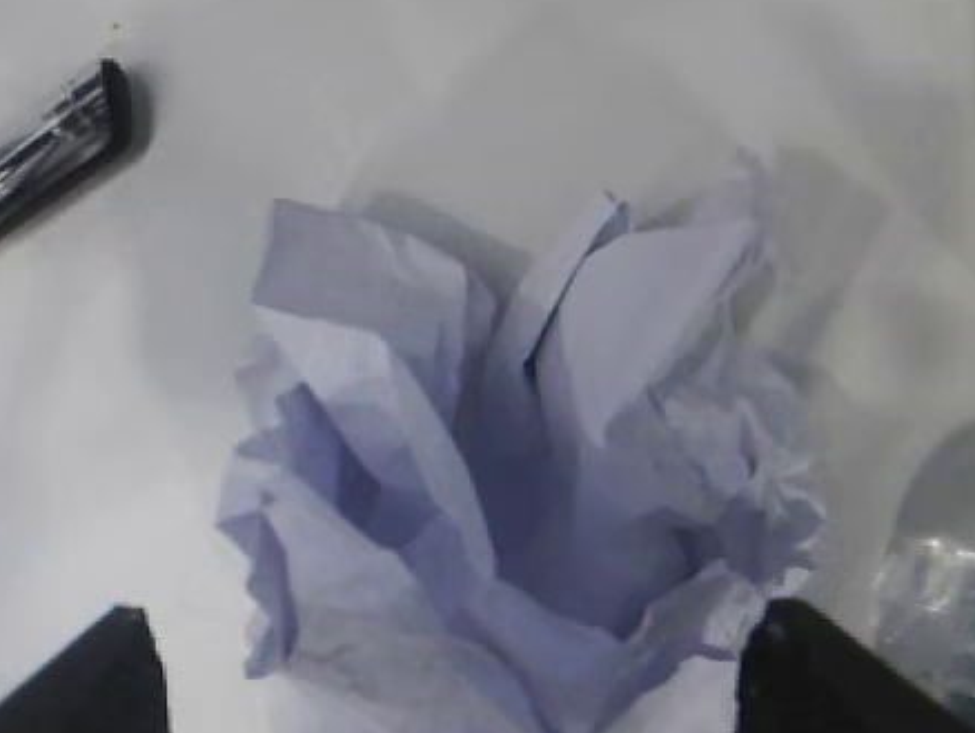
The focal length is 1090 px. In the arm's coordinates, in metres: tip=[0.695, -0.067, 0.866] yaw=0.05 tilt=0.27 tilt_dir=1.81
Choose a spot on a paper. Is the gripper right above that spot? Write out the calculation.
Paper: pixel (582, 464)
Where the gripper would land: (458, 487)
Gap right in the picture: about 0.020 m
Gap up in the picture: about 0.011 m
Picture right, in the arm's axes = (cos(yaw), sin(yaw)) = (cos(0.05), sin(0.05)) = (0.999, 0.050)
Picture up, in the arm's axes = (-sin(yaw), cos(yaw)) = (-0.050, 0.999)
Move = gap right * picture right + gap up * picture up = 0.020 * (0.999, 0.050) + 0.011 * (-0.050, 0.999) = (0.019, 0.012) m
Goal = tip + move = (0.695, -0.067) + (0.019, 0.012) = (0.714, -0.055) m
Distance to move = sqrt(0.019^2 + 0.012^2) = 0.022 m
Lined up (within 0.02 m)? 0.022 >= 0.02, so no
